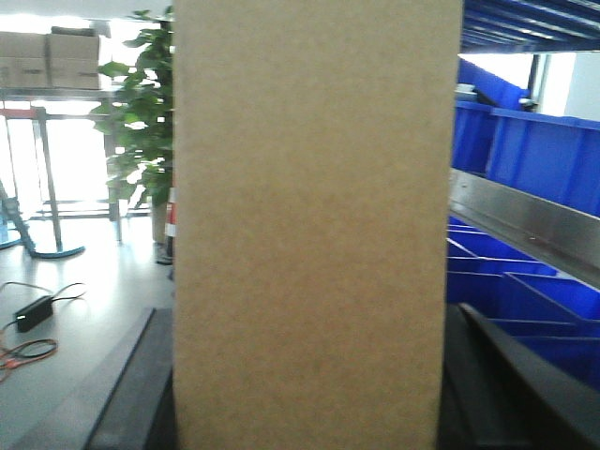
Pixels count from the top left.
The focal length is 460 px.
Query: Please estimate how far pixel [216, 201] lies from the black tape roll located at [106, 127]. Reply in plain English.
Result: This photo doesn't show any black tape roll.
Query: Range to the plain tan cardboard box located at [314, 235]? Reply in plain English.
Result: Depth: 8.3cm.
